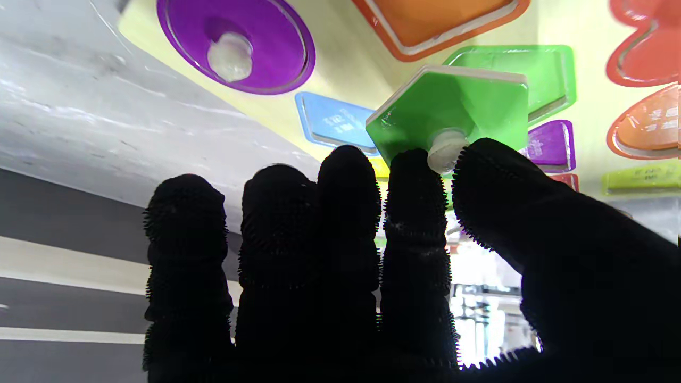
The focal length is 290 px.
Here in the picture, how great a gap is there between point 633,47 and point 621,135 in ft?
0.183

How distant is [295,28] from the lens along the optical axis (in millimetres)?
90

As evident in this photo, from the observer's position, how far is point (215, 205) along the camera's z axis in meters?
0.092

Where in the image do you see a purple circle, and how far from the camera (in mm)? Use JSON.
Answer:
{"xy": [235, 46], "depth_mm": 90}

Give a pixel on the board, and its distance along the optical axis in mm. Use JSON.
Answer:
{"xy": [351, 68], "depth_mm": 106}

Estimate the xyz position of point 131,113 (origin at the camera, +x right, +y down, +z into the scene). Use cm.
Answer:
(-11.1, -4.4, 15.7)

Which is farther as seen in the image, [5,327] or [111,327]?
[111,327]

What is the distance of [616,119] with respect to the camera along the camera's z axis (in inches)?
4.53

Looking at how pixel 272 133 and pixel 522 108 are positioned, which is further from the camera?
pixel 272 133

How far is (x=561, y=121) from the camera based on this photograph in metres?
0.121

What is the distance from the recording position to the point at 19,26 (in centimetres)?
10.5

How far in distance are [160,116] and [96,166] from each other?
0.145 metres

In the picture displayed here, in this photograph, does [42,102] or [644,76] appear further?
[42,102]

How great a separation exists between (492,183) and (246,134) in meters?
0.133

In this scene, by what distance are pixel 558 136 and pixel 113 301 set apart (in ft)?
1.537

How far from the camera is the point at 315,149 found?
0.165 metres

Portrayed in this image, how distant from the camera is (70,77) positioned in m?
0.132

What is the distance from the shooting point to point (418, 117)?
0.094m

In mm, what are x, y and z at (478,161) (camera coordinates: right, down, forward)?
(38, -9, 78)
